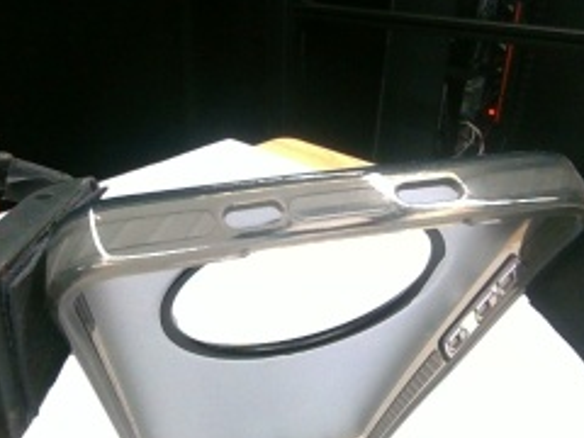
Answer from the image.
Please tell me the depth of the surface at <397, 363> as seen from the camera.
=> About 12.8 centimetres.
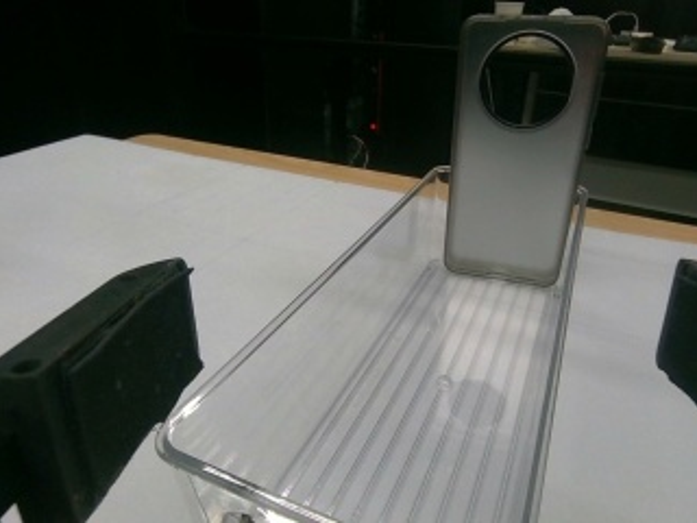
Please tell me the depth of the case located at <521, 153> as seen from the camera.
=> About 28.4 centimetres.
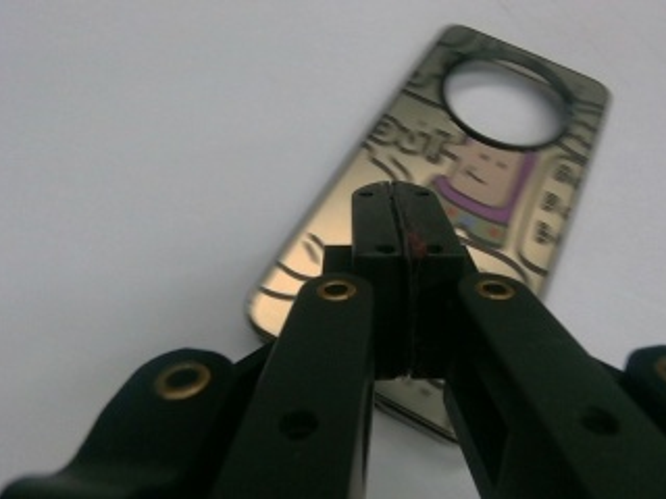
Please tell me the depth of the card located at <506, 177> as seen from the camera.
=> About 15.9 centimetres.
